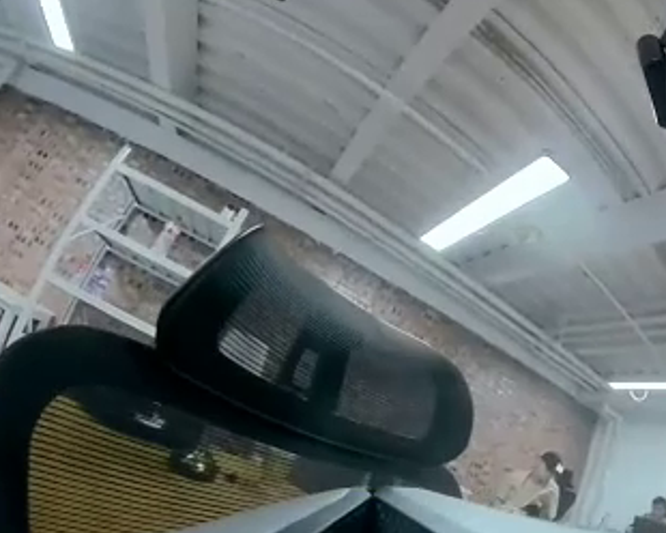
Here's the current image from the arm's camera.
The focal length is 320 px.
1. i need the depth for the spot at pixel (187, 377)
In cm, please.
22.9
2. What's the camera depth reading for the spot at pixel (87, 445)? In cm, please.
17.4
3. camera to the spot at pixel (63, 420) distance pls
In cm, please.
17.2
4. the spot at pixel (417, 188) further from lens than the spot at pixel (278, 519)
yep
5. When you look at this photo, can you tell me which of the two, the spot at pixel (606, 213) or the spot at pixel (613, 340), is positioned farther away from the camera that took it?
spot at pixel (613, 340)
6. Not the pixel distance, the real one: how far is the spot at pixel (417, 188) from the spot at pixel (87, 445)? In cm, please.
284.4
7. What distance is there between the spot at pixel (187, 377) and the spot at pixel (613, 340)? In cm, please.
424.4
